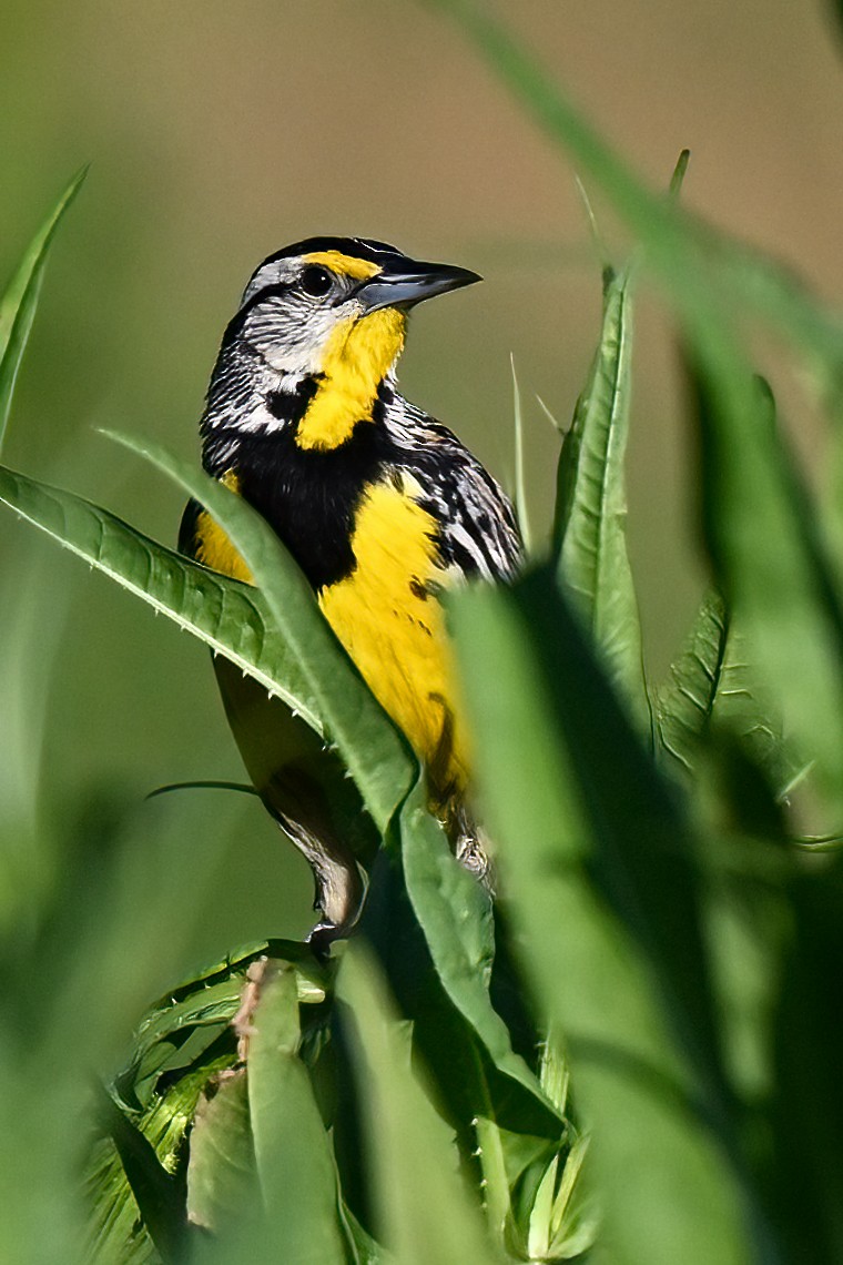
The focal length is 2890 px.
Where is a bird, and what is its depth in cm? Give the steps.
Pixel: (351, 530)
Opposite edges: (329, 236), (355, 920)
Span in the image = √((355 − 329)² + (920 − 236)²) = 684 px
Real span ≈ 15.5 cm
Depth = focal length × real span / span in the image = 2890 × 15.5 / 684 = 65.5 cm
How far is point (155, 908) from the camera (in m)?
0.302
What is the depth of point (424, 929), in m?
0.315
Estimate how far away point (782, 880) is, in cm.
29.3
